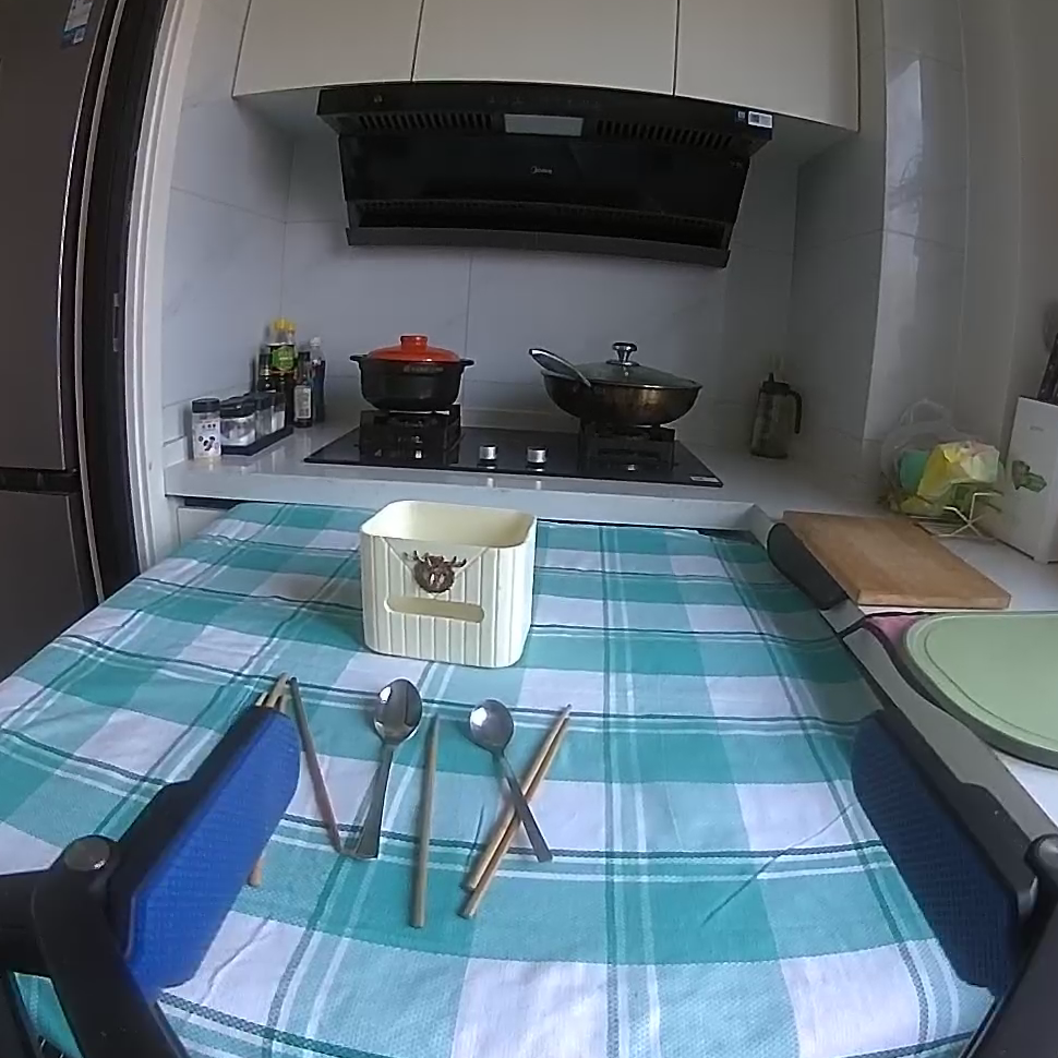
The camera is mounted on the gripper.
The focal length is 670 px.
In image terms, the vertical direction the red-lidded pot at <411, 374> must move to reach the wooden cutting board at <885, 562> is down.
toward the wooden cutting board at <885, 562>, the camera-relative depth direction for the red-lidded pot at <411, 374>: closer
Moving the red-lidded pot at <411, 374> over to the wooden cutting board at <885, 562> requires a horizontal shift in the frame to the right.
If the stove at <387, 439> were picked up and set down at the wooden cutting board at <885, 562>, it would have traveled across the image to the right.
